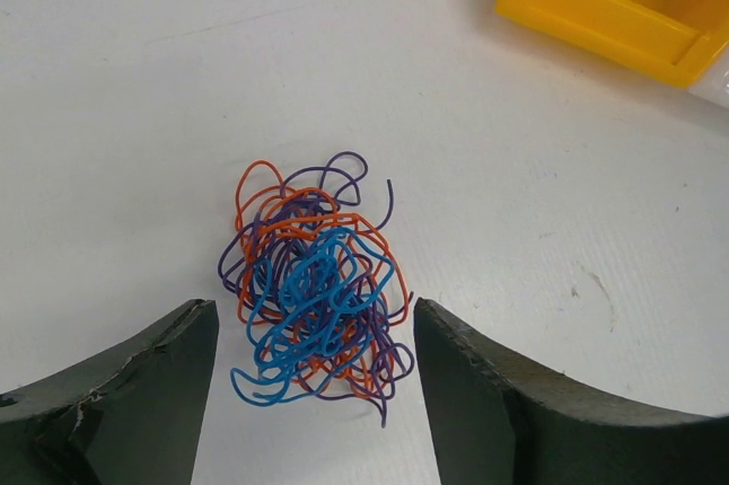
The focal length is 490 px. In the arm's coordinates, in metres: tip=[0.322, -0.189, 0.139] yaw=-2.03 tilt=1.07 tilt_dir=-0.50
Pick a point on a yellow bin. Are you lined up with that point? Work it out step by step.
Yellow bin: pixel (659, 23)
Where the gripper would land if lowered vertically: (299, 325)
Offset right in the image ≈ 0.202 m
Offset up in the image ≈ 0.170 m
Image right, in the arm's axes = (cos(yaw), sin(yaw)) = (cos(-2.03), sin(-2.03)) = (-0.443, -0.896)
Image up, in the arm's axes = (-sin(yaw), cos(yaw)) = (0.896, -0.443)
Move = offset right · image right + offset up · image up = 0.202 · (-0.443, -0.896) + 0.170 · (0.896, -0.443) = (0.063, -0.256) m
Target = tip + move = (0.322, -0.189) + (0.063, -0.256) = (0.385, -0.445) m
Distance to move = √(0.063² + (-0.256)²) = 0.264 m
Lined up (within 0.02 m)? 0.264 ≥ 0.02, so no
